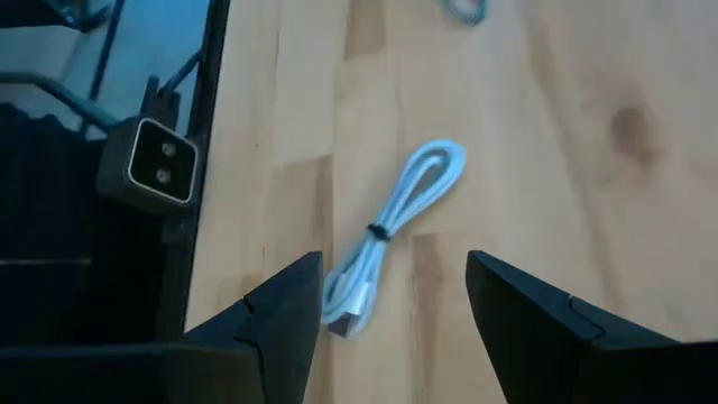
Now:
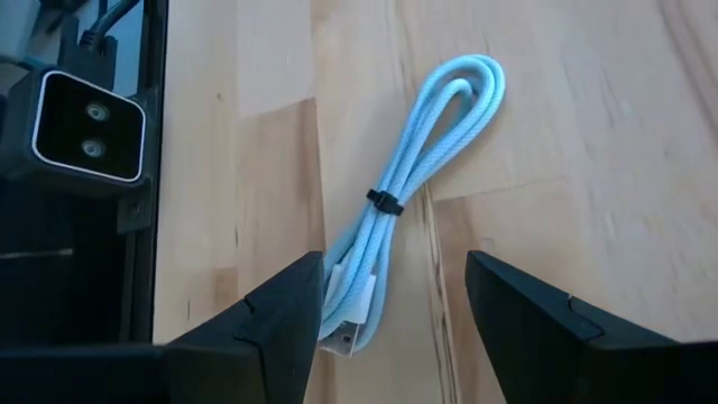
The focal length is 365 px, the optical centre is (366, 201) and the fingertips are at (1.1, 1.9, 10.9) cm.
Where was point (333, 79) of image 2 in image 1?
[347, 143]
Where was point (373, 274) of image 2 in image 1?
[367, 282]
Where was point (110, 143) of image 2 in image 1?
[173, 173]
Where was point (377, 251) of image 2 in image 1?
[371, 266]
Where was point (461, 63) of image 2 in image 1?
[436, 146]
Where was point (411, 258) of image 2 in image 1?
[394, 273]
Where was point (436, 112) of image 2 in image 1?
[418, 176]
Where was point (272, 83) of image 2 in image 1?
[300, 141]
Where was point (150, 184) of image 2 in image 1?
[194, 206]
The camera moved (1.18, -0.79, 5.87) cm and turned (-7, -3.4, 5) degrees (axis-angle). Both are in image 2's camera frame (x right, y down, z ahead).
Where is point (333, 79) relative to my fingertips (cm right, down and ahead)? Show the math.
Same point in image 1: (347, 143)
Lens distortion: small
Corrected for the turn = (347, 143) rotated by (7, 3.4, -5) degrees = (361, 97)
Parallax in x = 361 − 333 = 28 px
Pixels from centre = 361 − 366 = -5 px
Depth = (focal length × move right − pixels from centre × move ahead) / parallax = (365 × 1.18 − (-5) × 5.87) / 28 = (430.7 − (-29.35)) / 28 = 460.05 / 28 = 16.4 cm
Right of the camera = (x − centre x) × depth / focal length = (333 − 366) × 16.4 / 365 = -1.5 cm
Down from the camera = (y − centre y) × depth / focal length = (79 − 201) × 16.4 / 365 = -5.5 cm
From the fingertips = (right, down, depth) − fingertips = (-1.5, -5.5, 16.4) − (1.1, 1.9, 10.9) = (-2.6, -7.4, 5.5) cm
Would the fingertips close on that exact spot? no
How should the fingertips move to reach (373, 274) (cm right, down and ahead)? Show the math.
Same point in image 1: (367, 282)
Lens distortion: small
Corrected for the turn = (367, 282) rotated by (7, 3.4, -5) degrees = (393, 235)
Parallax in y = 235 − 274 = -39 px
Pixels from centre = 235 − 201 = 34 px
Depth = (focal length × move down − pixels from centre × move ahead) / parallax = (365 × (-0.79) − 34 × 5.87) / (-39) = (-288.35 − 199.58) / (-39) = -487.93 / (-39) = 12.5 cm
Right of the camera = (x − centre x) × depth / focal length = (373 − 366) × 12.5 / 365 = 0.2 cm
Down from the camera = (y − centre y) × depth / focal length = (274 − 201) × 12.5 / 365 = 2.5 cm
From the fingertips = (right, down, depth) − fingertips = (0.2, 2.5, 12.5) − (1.1, 1.9, 10.9) = (-0.9, 0.6, 1.6) cm
Would the fingertips close on that exact spot? maybe
